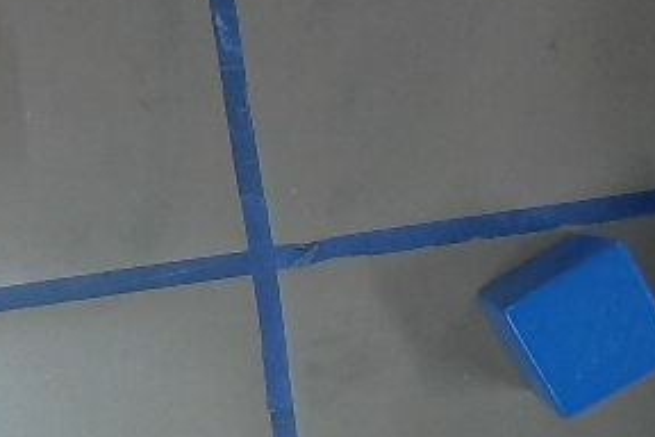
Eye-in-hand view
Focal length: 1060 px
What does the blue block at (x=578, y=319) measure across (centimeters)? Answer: 5.2 centimetres
